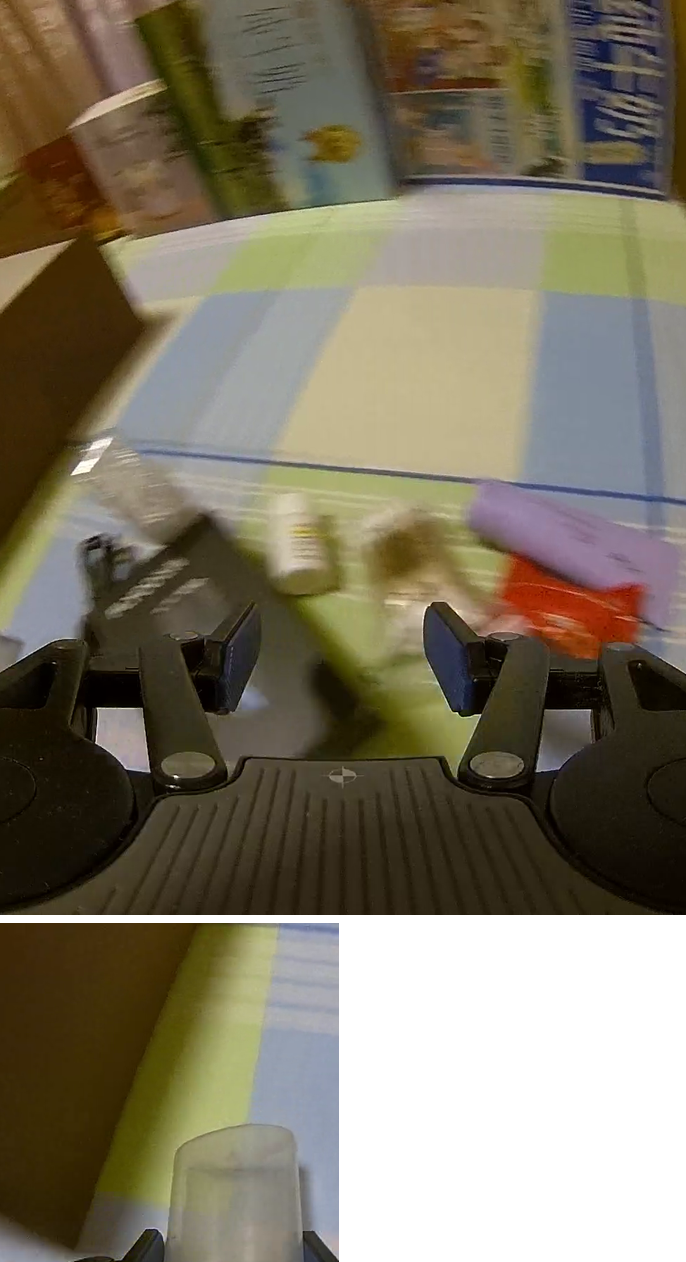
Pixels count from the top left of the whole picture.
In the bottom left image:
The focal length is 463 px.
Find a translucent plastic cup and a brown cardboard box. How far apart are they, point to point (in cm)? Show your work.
Translucent plastic cup: at (234, 1225), depth ≈ 13.3 cm
Brown cardboard box: at (45, 1034), depth ≈ 12.6 cm
Gap in the image plane ≈ 7.9 cm
Depth gap = 13.3 - 12.6 = 0.7 cm
Total distance = √(gap in the image plane² + depth gap²) = √(7.9² + 0.7²) = 7.9 cm
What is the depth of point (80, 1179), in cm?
16.7
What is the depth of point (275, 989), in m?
0.227
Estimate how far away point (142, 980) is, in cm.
18.7
